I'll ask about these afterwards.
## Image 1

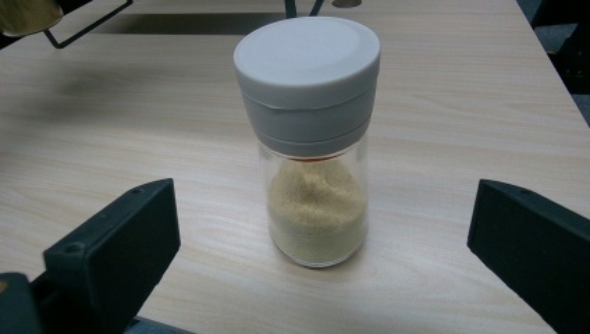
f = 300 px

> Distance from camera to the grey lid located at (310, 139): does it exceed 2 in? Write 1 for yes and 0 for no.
1
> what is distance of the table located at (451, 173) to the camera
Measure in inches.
9.2 in
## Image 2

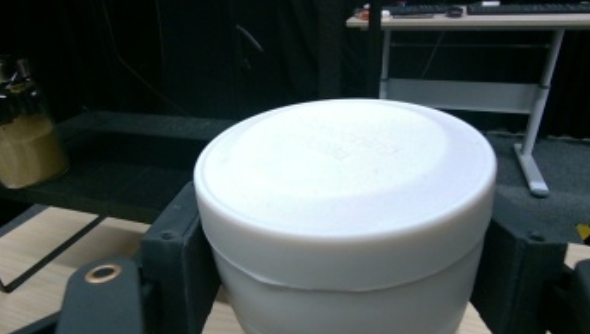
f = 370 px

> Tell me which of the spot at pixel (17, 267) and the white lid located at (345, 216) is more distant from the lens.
The spot at pixel (17, 267)
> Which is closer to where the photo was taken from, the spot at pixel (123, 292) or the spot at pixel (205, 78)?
The spot at pixel (123, 292)
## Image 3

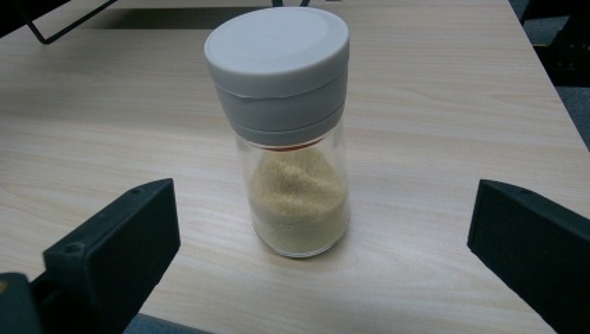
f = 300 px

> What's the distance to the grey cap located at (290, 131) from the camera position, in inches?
4.7 in
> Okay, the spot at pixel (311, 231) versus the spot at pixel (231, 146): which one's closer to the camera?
The spot at pixel (311, 231)
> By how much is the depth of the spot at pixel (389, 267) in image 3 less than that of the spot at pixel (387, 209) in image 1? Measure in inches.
1.3 in
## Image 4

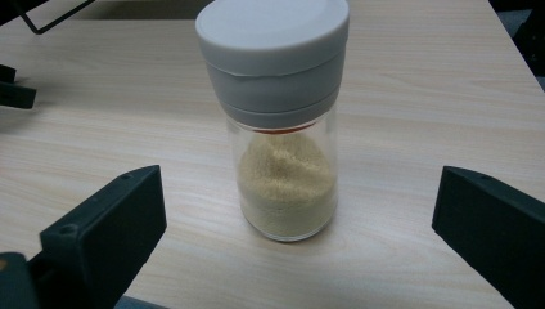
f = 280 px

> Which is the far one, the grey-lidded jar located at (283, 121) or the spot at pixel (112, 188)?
The grey-lidded jar located at (283, 121)
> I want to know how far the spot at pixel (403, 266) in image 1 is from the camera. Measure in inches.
7.4 in
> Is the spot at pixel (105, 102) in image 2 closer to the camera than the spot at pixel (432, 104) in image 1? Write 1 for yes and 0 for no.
0
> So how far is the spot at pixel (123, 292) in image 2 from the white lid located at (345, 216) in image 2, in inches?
1.5 in
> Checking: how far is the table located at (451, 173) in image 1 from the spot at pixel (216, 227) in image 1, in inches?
7.2 in
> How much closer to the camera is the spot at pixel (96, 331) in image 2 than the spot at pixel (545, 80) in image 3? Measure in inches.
9.4 in
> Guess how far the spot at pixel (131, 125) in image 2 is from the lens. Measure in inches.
18.3 in
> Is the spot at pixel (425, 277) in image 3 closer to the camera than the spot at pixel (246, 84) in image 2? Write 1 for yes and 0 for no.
1
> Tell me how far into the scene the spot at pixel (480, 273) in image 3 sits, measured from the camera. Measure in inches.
7.0 in
